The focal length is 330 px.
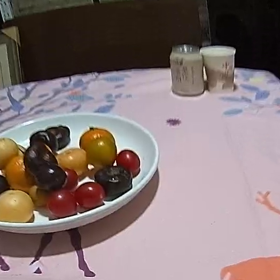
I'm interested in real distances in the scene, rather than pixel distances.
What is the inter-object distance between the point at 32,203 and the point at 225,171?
0.239 m

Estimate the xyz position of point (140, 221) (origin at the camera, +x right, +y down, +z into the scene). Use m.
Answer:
(0.001, 0.083, 0.334)

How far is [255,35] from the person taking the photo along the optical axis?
4.312ft

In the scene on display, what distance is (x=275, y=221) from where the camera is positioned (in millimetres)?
321

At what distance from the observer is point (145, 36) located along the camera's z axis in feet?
4.736

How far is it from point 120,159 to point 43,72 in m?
1.253

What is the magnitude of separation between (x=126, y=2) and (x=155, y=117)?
101.7cm

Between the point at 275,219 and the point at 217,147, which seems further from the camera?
the point at 217,147

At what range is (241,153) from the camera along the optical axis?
44.6 centimetres

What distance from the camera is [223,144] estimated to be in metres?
0.471

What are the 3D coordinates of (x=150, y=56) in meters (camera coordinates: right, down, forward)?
(0.060, -0.381, 1.474)

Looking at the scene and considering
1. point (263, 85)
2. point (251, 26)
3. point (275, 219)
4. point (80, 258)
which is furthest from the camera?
point (251, 26)

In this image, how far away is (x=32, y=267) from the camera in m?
0.279

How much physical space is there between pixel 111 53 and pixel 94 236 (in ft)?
4.145

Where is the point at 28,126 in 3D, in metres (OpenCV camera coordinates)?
(-0.170, -0.024, 0.490)

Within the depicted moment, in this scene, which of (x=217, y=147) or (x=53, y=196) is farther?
(x=217, y=147)

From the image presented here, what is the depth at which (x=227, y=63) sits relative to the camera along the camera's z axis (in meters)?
0.626

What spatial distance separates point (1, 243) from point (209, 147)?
11.99 inches

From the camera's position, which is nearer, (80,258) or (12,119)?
(80,258)

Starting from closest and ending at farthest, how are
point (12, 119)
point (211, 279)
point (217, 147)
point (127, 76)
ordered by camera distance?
point (211, 279)
point (217, 147)
point (12, 119)
point (127, 76)

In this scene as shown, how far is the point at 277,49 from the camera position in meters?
1.326

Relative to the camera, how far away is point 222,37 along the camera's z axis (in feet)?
4.392

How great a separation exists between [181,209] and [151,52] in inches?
47.90
